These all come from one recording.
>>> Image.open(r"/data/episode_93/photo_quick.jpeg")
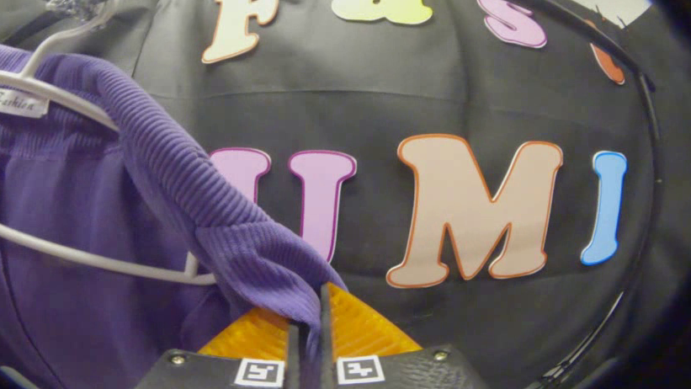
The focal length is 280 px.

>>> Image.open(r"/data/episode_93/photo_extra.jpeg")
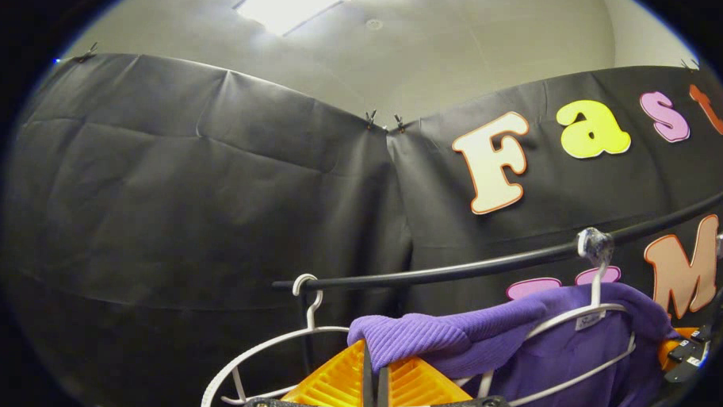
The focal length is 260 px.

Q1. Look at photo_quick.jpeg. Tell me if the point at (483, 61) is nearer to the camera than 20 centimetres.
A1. no

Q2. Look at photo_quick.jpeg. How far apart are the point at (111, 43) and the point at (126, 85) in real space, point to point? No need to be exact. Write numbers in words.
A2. seventy-one centimetres

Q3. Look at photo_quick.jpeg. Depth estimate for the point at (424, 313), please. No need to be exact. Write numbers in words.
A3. forty-four centimetres

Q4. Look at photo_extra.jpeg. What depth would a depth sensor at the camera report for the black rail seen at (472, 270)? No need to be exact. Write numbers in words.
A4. twenty-two centimetres

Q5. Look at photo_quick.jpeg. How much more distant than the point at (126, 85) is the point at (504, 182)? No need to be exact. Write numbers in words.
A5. thirty-four centimetres

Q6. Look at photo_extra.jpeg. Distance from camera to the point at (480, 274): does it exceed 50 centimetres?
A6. no

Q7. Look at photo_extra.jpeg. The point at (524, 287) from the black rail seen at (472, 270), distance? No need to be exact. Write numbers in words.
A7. forty-five centimetres

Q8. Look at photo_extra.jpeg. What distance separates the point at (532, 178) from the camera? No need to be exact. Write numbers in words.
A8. fifty-eight centimetres

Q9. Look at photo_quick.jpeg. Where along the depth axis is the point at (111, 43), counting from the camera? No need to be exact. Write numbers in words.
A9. thirty-nine centimetres

